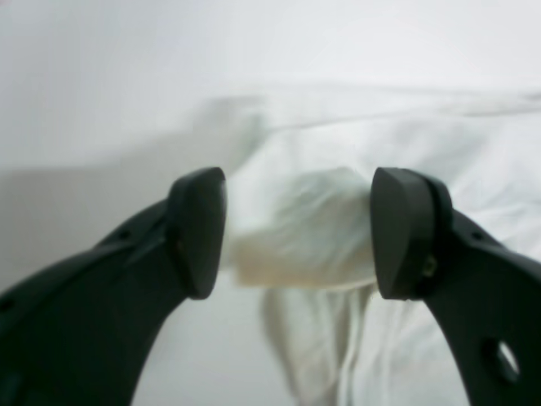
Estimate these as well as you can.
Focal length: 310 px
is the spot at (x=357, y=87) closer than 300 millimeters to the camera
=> yes
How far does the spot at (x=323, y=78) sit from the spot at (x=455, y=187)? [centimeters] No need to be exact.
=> 8 centimeters
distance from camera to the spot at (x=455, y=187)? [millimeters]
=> 144 millimeters
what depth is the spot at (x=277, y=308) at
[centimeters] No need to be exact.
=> 14 centimeters
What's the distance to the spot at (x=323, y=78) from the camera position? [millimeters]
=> 136 millimeters
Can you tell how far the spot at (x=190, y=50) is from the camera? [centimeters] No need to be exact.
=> 13 centimeters
